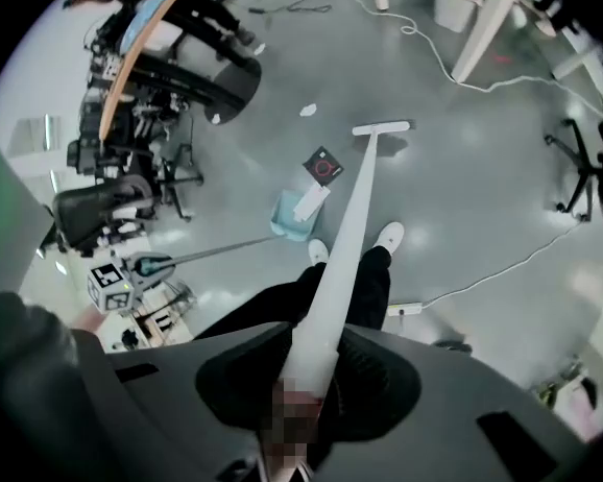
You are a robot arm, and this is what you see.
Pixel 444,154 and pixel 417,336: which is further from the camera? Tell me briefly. Pixel 417,336 is further away.
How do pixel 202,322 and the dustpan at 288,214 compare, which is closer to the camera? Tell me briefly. The dustpan at 288,214 is closest.
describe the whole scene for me It's a wide-angle view looking down at a grey floor in what looks like an office or workshop, with a person in dark trousers and white shoes standing there. A long white pole with a flat head reaches across the floor, and a light blue dustpan lies near a dark square item and some pale scraps. Chairs, a table and cables are spread around the edges.
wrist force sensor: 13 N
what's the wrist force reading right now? 13 N
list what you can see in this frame A light blue dustpan, a long white pole with a flat head, office chairs, a round-based table, white cables, a power strip, scraps on the floor and someone's legs in white shoes.
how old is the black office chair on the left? Can't tell from the photo.
